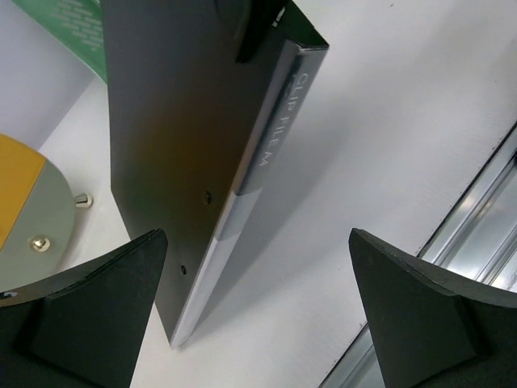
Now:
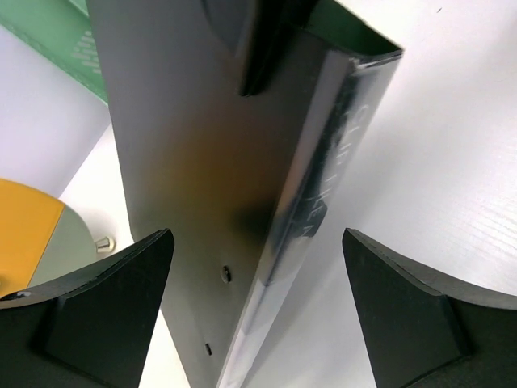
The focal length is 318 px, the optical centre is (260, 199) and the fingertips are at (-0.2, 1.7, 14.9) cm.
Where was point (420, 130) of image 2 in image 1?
[367, 105]
